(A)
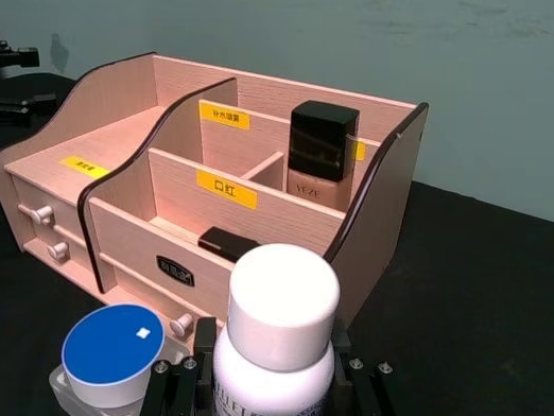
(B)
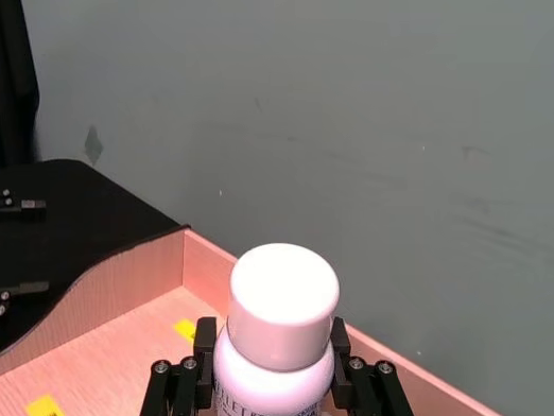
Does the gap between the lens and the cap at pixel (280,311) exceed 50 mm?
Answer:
yes
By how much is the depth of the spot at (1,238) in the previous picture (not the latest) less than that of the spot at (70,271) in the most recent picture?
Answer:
108 mm
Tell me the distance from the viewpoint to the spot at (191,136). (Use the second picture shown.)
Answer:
approximately 556 mm
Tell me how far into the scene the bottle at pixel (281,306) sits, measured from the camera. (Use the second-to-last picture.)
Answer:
approximately 120 mm
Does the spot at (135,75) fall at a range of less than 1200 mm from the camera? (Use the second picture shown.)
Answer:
yes
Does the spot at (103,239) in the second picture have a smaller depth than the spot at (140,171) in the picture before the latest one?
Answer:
no
